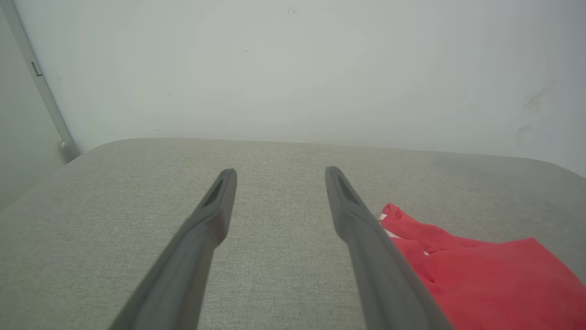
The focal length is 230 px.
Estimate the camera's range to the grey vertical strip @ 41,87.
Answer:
Roughly 0.59 meters
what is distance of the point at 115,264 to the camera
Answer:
Roughly 0.22 meters
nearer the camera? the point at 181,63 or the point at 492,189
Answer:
The point at 492,189
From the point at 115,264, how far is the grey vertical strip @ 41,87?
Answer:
Roughly 0.70 meters
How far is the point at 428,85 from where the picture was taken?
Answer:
Roughly 0.60 meters
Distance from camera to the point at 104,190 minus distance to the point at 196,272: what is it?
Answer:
Roughly 0.25 meters
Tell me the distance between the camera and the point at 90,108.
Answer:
Roughly 0.64 meters
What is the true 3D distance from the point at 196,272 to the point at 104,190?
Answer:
Roughly 0.35 meters
